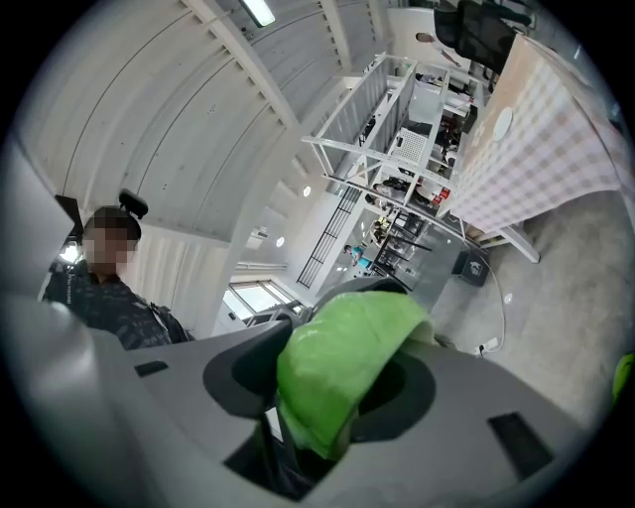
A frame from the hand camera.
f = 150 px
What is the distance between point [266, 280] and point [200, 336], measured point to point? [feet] Approximately 15.5 feet.
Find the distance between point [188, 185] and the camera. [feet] Approximately 4.0 feet.
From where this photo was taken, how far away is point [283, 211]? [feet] Approximately 20.2 feet.
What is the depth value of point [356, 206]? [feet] Approximately 22.3 feet.
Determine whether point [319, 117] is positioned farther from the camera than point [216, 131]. Yes.
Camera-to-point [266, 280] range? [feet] Approximately 21.9 feet.
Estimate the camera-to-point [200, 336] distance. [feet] Approximately 6.5 feet.
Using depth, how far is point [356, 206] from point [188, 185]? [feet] Approximately 21.5 feet.
